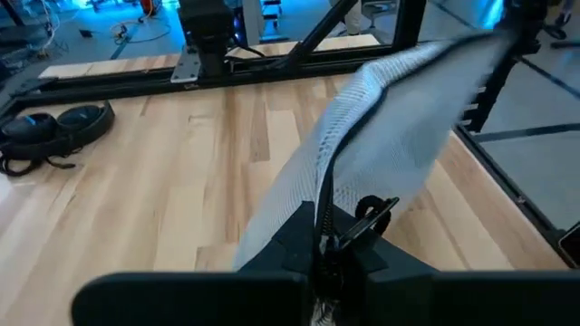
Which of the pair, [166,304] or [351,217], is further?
[351,217]

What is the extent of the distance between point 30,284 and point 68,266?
34 mm

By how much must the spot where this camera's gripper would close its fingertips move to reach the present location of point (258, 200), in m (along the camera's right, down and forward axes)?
(-0.051, 0.024, 0.248)

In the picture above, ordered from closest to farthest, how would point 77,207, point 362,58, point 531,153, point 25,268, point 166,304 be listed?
point 166,304
point 25,268
point 77,207
point 362,58
point 531,153

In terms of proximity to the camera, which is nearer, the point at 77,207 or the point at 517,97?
the point at 77,207

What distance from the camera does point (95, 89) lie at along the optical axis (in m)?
0.558

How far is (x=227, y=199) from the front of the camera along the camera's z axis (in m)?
0.361

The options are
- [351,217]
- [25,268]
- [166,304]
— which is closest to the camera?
[166,304]

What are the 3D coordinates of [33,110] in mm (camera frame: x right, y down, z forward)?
(-472, -100, 531)

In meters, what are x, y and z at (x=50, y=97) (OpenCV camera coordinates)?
(-0.449, -0.127, 0.539)

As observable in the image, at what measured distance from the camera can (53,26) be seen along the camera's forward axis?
3459 millimetres

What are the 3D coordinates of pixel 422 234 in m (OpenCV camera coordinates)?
(0.140, 0.073, 0.312)

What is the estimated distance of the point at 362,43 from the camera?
655mm

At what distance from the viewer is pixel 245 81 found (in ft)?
1.839

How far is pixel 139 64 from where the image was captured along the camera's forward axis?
65.3cm

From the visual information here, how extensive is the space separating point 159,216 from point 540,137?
2175 mm

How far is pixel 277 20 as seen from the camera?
324.7 cm

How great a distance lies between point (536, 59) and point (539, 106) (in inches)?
31.69

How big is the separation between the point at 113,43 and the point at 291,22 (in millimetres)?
1919

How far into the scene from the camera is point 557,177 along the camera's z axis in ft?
4.960

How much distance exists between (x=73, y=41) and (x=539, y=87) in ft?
14.654

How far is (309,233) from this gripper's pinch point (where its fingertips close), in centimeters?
3.4

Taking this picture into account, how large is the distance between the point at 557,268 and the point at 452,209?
4.00 inches

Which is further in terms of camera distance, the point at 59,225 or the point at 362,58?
the point at 362,58

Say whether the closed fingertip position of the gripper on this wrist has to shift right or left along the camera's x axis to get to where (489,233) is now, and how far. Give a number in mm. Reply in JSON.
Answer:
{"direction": "right", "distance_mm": 200}

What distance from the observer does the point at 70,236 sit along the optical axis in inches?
13.13

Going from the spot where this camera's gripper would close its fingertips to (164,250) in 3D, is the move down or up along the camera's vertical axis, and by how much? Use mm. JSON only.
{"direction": "down", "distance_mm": 72}
